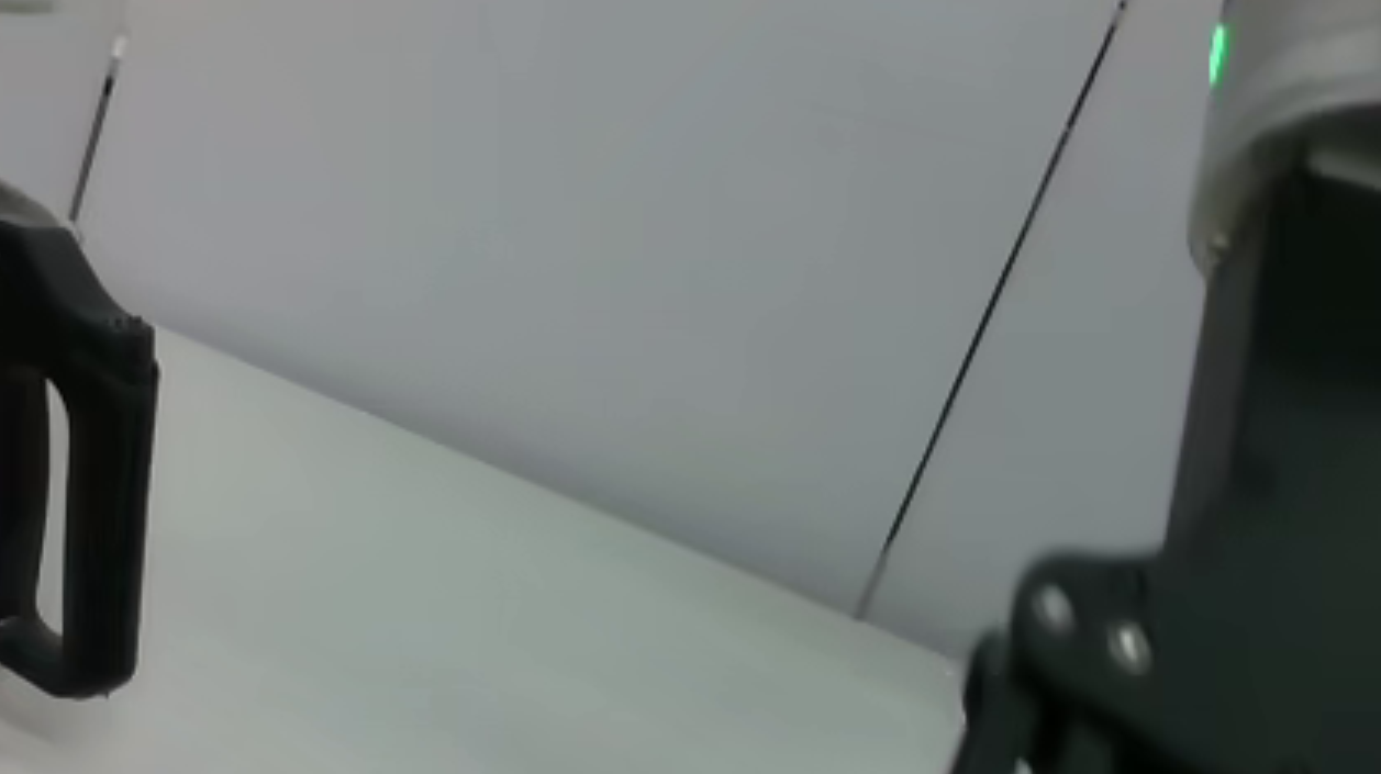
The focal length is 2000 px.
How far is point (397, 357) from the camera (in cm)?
87.3
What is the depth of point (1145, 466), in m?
0.818
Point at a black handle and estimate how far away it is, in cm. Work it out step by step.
Pixel: (44, 324)
Opposite edges: (62, 232), (62, 696)
Size in the image = 696 - 232 = 464 px
True size ≈ 10.7 cm
Distance = focal length × true size / size in the image = 2000 × 10.7 / 464 = 46.1 cm
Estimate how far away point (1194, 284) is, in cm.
79.6
